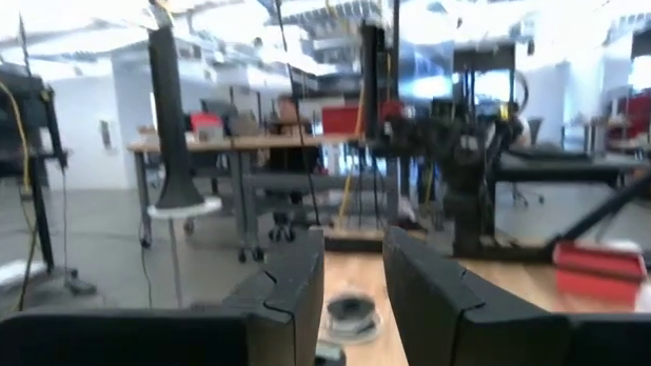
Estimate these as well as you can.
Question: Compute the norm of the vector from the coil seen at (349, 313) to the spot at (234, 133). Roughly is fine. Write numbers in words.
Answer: two hundred sixty-seven centimetres

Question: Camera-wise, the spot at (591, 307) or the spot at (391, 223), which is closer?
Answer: the spot at (591, 307)

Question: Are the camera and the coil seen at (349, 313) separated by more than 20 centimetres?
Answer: yes

